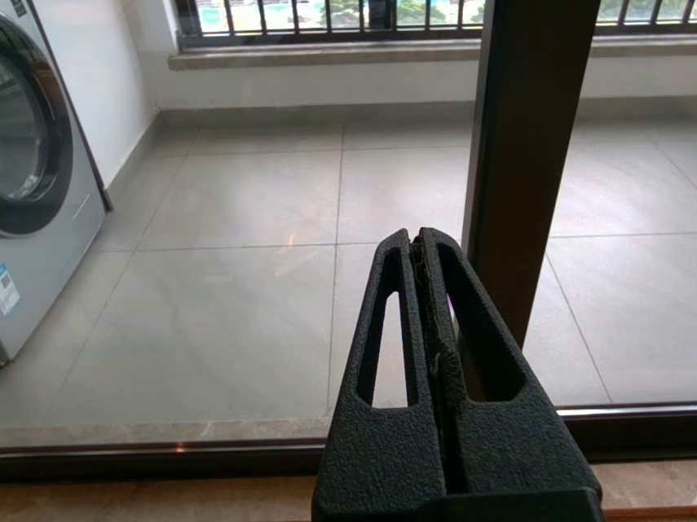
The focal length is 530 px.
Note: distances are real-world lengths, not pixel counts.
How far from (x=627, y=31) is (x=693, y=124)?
424 millimetres

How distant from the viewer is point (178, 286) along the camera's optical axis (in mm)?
1421

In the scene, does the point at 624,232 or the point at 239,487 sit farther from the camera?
the point at 624,232

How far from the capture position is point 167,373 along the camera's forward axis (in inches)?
48.17

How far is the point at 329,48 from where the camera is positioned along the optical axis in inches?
74.30

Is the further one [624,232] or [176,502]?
[624,232]

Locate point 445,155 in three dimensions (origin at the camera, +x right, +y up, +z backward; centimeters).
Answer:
(32.4, 35.3, -173.5)

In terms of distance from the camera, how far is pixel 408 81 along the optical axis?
6.292ft

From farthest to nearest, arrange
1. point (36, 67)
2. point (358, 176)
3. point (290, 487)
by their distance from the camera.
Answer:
point (358, 176)
point (36, 67)
point (290, 487)

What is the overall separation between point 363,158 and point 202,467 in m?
1.11

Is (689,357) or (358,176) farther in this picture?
(358,176)

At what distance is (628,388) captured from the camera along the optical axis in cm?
111.2

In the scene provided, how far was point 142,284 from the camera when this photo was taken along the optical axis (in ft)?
4.70

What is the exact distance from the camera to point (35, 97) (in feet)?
4.17

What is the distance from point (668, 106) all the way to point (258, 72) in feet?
4.93

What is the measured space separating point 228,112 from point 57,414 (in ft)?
4.06

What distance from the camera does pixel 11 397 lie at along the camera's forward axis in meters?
1.21

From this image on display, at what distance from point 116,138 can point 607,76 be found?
1723 millimetres

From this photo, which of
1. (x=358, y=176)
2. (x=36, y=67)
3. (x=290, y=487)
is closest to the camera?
(x=290, y=487)

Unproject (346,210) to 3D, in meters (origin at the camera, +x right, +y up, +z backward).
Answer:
(-0.003, 0.151, -1.573)

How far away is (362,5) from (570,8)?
63.05 inches

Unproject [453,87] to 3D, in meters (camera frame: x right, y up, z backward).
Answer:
(0.390, 0.642, -1.922)

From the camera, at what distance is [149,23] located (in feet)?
6.00
